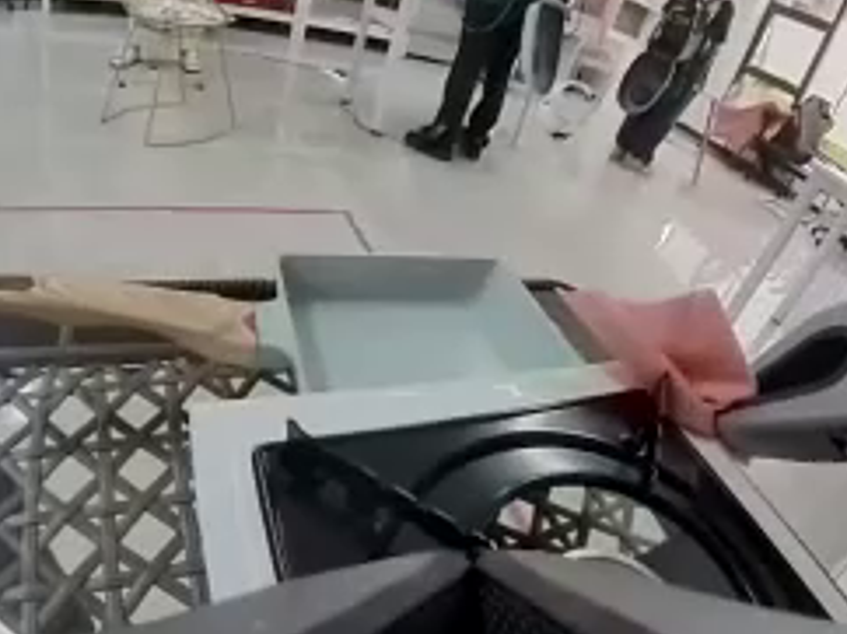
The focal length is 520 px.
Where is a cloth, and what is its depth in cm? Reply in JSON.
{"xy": [659, 345], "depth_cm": 28.6}
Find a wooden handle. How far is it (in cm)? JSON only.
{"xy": [117, 306], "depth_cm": 25.2}
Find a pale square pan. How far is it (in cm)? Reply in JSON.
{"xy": [400, 327], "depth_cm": 40.8}
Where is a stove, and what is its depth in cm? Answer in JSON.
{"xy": [400, 422], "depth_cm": 22.2}
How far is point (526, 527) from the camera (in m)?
0.198
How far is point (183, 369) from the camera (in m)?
0.315
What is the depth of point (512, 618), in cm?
9.0
